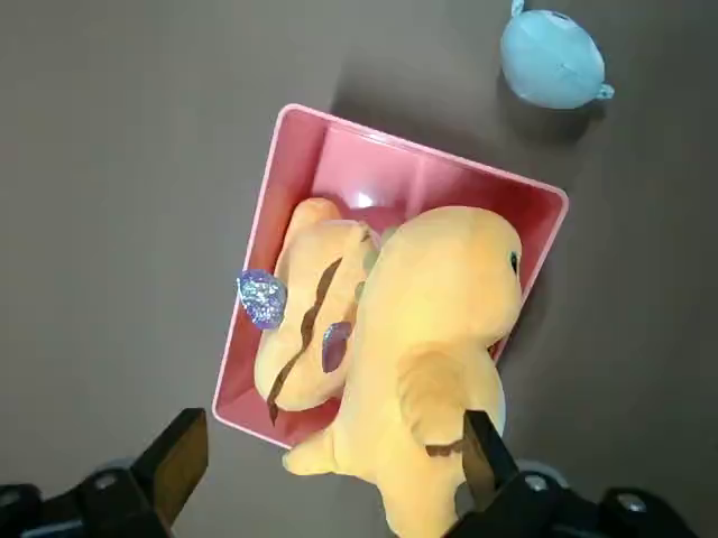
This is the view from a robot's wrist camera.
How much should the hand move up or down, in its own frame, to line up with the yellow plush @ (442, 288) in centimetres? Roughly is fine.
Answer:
Up: 2cm.
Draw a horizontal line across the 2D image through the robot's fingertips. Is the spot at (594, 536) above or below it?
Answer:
Below.
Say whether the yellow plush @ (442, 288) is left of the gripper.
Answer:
No.
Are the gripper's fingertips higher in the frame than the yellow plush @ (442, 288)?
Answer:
No.
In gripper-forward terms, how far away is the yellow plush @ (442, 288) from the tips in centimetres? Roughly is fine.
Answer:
~15cm.
